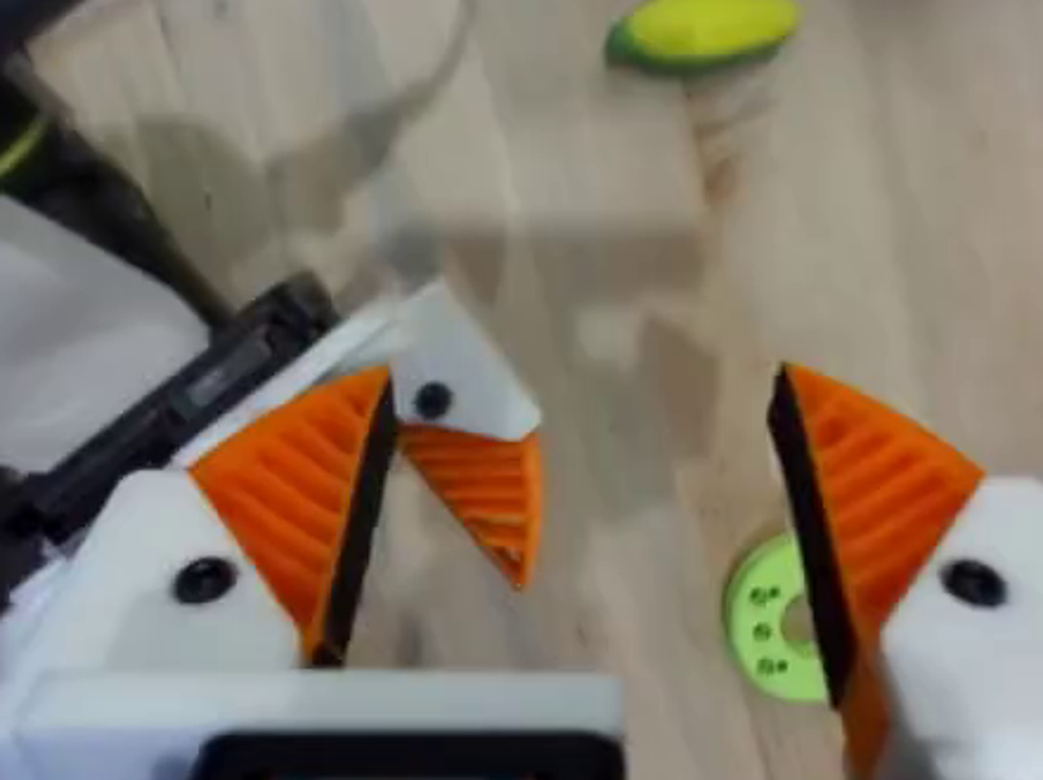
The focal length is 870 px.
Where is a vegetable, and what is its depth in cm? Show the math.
Position in the image: (701, 29)
Endpoints: (608, 35), (794, 27)
Apparent span = √((794 − 608)² + (35 − 27)²) = 186 px
Real span ≈ 8.8 cm
Distance = focal length × real span / apparent span = 870 × 8.8 / 186 = 41.2 cm
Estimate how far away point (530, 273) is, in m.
0.430
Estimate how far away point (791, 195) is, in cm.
43.9
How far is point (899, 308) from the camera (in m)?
0.455
